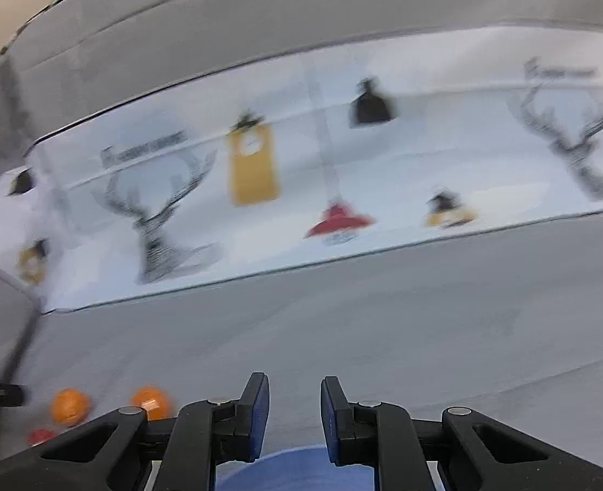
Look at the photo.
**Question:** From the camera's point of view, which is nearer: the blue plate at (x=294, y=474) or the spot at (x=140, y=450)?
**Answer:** The spot at (x=140, y=450)

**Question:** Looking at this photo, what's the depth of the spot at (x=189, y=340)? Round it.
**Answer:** 40 cm

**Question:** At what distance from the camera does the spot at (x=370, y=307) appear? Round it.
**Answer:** 38 cm

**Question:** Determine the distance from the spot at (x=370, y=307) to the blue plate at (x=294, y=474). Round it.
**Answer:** 18 cm

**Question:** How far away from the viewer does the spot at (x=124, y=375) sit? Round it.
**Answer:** 37 cm

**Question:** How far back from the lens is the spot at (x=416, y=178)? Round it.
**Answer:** 51 cm

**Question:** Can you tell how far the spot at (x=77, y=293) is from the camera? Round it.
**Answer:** 52 cm

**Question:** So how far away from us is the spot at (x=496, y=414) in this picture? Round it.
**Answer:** 25 cm

